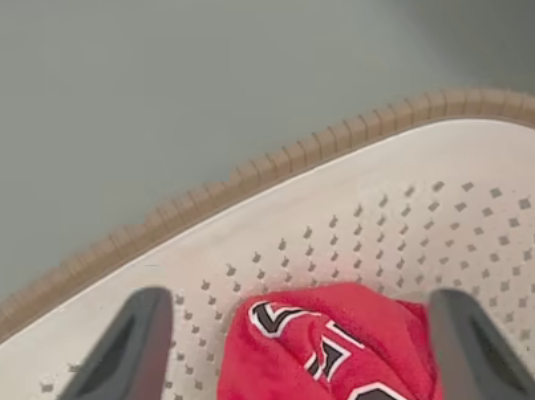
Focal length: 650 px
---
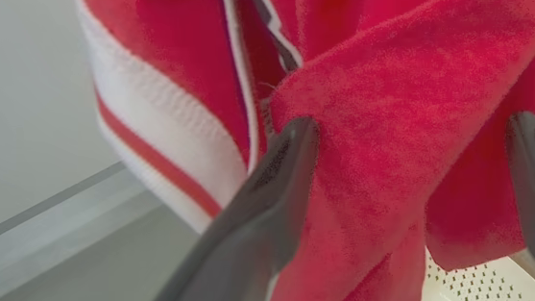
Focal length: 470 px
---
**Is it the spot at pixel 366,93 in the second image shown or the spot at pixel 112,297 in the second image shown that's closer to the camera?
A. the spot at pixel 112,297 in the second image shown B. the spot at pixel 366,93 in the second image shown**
B.

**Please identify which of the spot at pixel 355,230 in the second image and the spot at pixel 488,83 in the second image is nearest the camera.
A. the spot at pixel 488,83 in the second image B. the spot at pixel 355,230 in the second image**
A.

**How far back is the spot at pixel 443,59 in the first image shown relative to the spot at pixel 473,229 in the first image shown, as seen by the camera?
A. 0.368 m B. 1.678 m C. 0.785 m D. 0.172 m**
D.

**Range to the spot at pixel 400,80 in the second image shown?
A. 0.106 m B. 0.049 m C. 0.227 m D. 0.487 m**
A.

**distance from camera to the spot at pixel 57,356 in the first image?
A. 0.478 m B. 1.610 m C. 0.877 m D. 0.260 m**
D.

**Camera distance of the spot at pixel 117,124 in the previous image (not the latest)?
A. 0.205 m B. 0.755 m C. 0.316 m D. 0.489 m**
D.

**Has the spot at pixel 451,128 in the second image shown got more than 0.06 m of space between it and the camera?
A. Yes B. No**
A.

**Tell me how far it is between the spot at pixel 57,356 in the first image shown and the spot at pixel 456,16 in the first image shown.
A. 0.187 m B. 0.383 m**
B.

